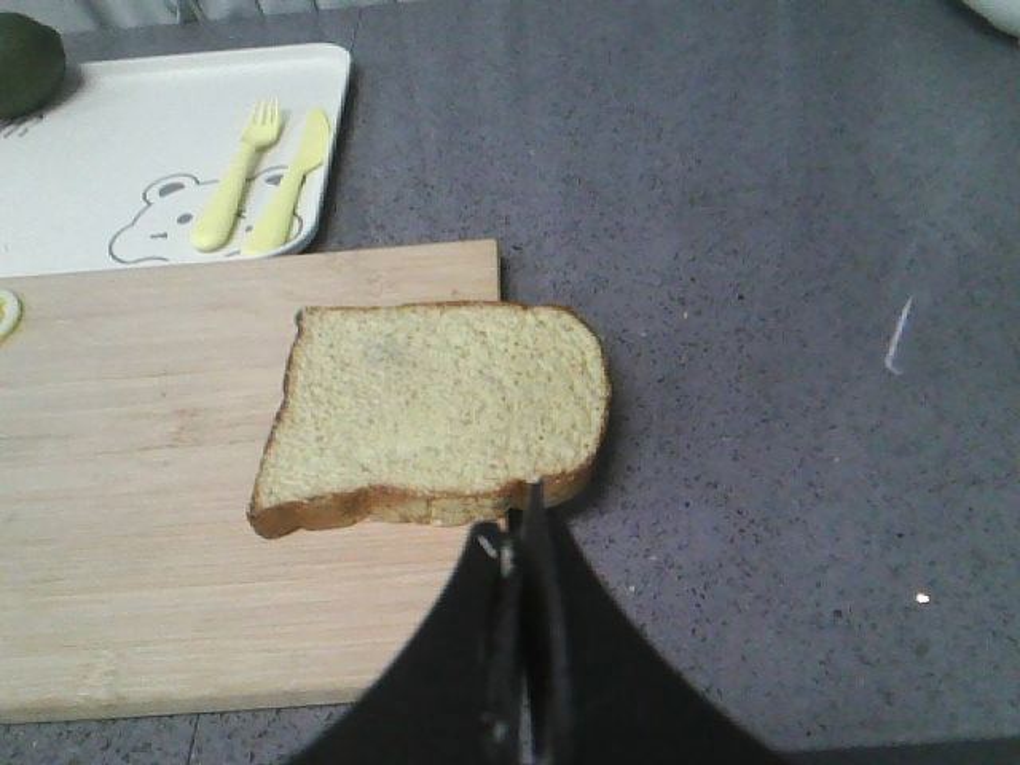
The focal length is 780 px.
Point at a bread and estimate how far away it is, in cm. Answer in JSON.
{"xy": [423, 413], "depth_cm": 32.7}
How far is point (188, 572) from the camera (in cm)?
30.5
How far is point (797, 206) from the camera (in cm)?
45.2
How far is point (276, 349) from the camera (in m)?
0.384
